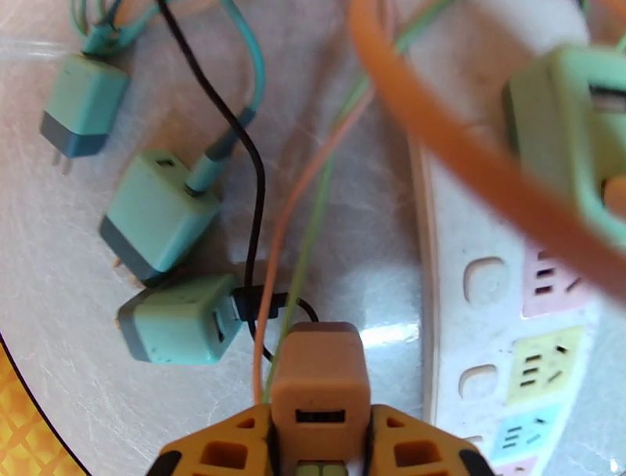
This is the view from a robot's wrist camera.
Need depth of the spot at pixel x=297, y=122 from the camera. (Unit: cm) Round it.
12 cm
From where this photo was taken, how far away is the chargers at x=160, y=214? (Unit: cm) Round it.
12 cm
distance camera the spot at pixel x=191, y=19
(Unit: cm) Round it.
11 cm
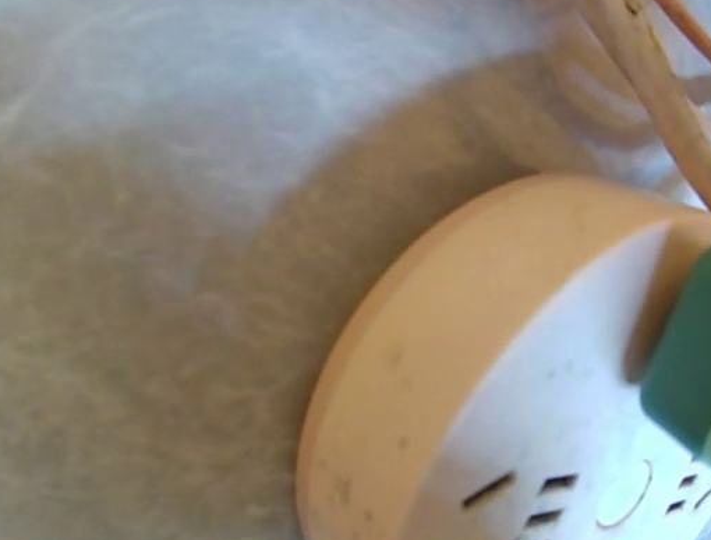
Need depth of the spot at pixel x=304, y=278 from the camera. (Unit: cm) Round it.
8 cm
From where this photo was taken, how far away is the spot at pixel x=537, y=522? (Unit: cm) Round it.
7 cm
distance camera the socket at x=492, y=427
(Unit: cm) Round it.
6 cm
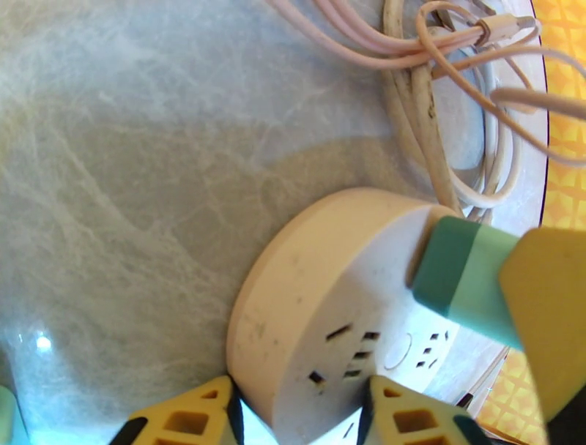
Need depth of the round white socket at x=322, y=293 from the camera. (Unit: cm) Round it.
6 cm
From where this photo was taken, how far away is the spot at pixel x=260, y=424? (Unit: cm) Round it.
10 cm
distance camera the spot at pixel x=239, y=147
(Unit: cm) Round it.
7 cm
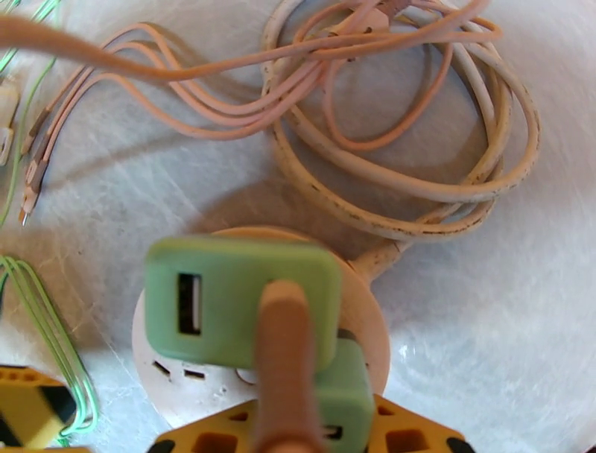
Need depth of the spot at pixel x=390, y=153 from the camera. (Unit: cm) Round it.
13 cm
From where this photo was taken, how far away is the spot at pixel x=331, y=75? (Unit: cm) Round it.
12 cm
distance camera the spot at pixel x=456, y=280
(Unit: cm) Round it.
13 cm
